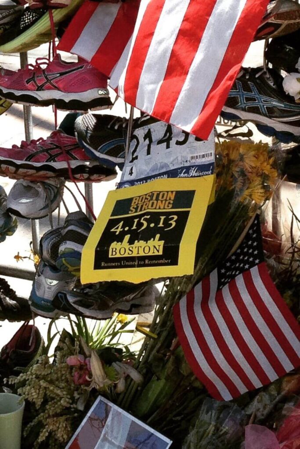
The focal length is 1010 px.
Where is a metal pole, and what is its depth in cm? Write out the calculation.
Pixel: (29, 137)
Edges: (23, 53), (36, 253)
Apparent size = sqrt((36 - 23)^2 + (253 - 53)^2) = 200 px
Actual size ≈ 54.8 cm
Distance from the camera = focal length * actual size / apparent size = 1010 * 54.8 / 200 = 276.7 cm
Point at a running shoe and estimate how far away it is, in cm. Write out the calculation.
Pixel: (107, 300)
Edges: (53, 302), (157, 296)
Apparent size = sqrt((157 - 53)^2 + (302 - 296)^2) = 104 px
Actual size ≈ 24.3 cm
Distance from the camera = focal length * actual size / apparent size = 1010 * 24.3 / 104 = 236.0 cm
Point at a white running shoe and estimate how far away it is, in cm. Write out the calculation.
Pixel: (48, 289)
Edges: (39, 315), (56, 268)
Apparent size = sqrt((56 - 39)^2 + (315 - 268)^2) = 50 px
Actual size ≈ 12.0 cm
Distance from the camera = focal length * actual size / apparent size = 1010 * 12.0 / 50 = 242.4 cm
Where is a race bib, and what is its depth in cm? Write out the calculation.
Pixel: (166, 155)
Edges: (126, 160), (213, 150)
Apparent size = sqrt((213 - 126)^2 + (160 - 150)^2) = 88 px
Actual size ≈ 18.4 cm
Distance from the camera = focal length * actual size / apparent size = 1010 * 18.4 / 88 = 211.2 cm
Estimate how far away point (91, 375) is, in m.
2.353
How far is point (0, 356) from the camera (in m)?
2.685
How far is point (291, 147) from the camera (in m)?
2.206
